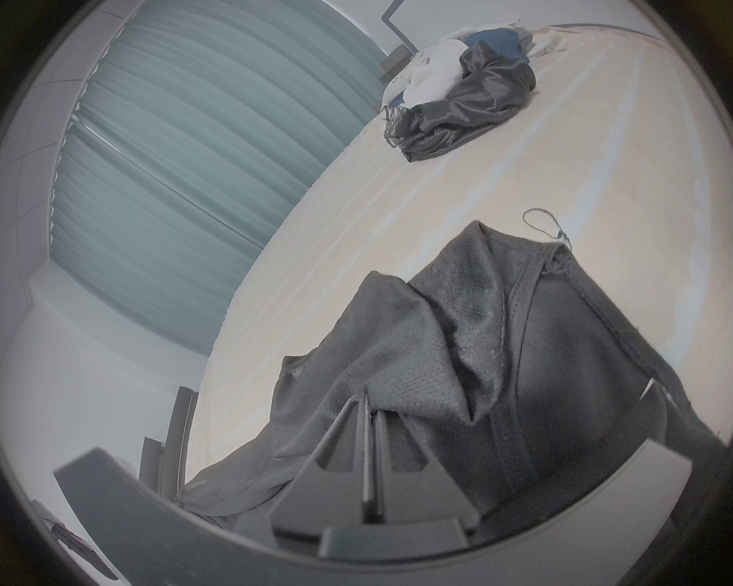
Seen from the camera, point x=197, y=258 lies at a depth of 1281 millimetres.
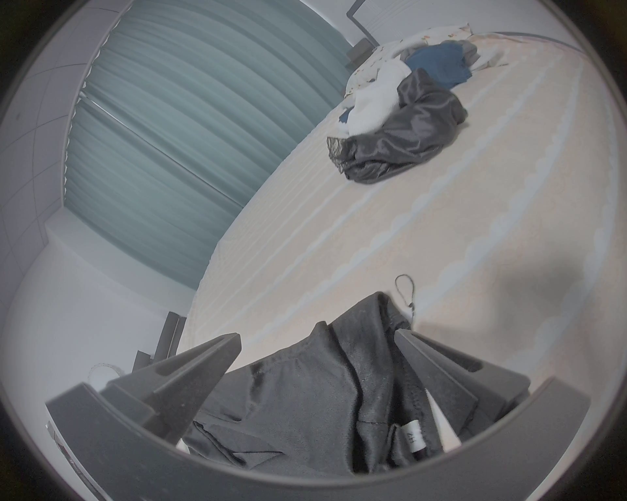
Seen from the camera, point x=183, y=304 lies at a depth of 1898 millimetres.
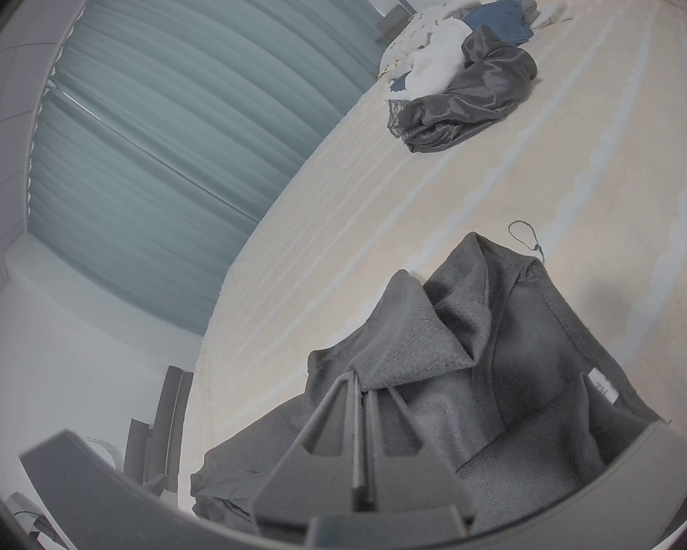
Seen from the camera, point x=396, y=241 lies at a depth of 220 millimetres.
